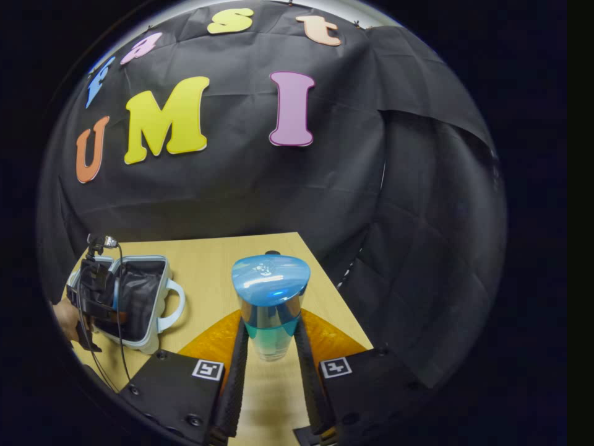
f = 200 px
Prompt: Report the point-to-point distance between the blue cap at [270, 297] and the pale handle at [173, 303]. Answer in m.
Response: 0.478m.

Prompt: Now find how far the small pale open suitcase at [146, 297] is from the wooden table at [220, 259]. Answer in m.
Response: 0.295m.

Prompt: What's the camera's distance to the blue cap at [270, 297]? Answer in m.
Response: 0.083m.

